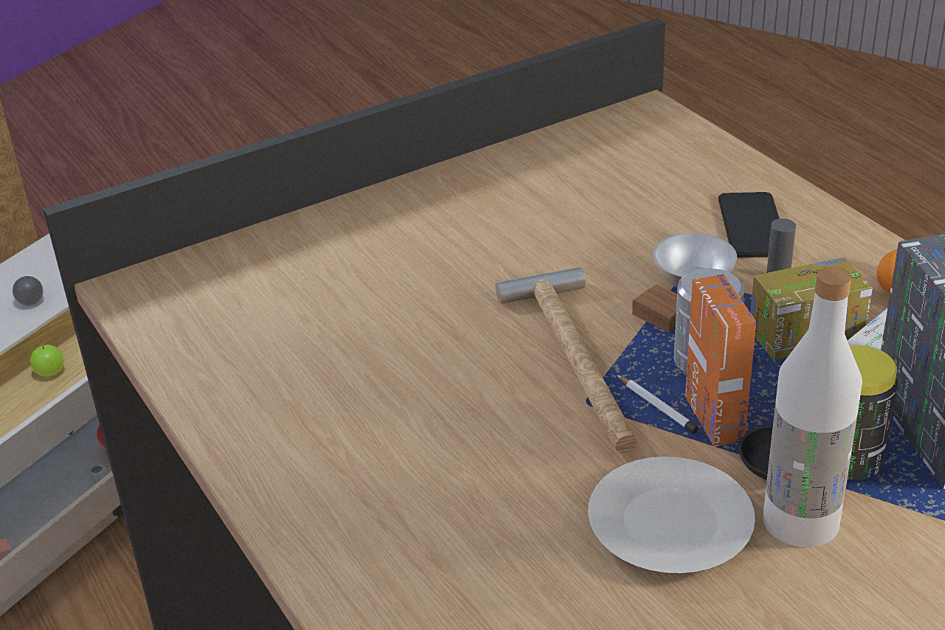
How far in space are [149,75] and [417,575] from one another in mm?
3420

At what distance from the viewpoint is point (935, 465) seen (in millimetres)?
1438

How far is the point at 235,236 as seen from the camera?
6.184ft

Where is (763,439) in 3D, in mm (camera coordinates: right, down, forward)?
(312, 134, 1485)

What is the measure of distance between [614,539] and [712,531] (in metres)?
0.101

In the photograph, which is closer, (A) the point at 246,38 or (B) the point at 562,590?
(B) the point at 562,590

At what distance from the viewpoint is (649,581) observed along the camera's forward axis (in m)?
1.344

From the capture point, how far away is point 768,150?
153.95 inches

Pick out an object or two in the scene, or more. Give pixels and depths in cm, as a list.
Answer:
- plate [671,514]: 141.2 cm
- phone [748,221]: 184.4 cm

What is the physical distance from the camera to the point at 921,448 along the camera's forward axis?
4.807 ft

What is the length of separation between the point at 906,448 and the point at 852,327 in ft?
0.614

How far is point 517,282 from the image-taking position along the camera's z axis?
1721mm

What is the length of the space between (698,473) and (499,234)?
0.534 m

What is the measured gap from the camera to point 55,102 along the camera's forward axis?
171.05 inches

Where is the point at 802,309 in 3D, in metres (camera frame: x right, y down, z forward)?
(0.377, -0.006, 1.580)

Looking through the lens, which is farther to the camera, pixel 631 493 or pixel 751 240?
pixel 751 240

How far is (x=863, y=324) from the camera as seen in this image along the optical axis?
5.314ft

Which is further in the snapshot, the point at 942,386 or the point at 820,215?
the point at 820,215
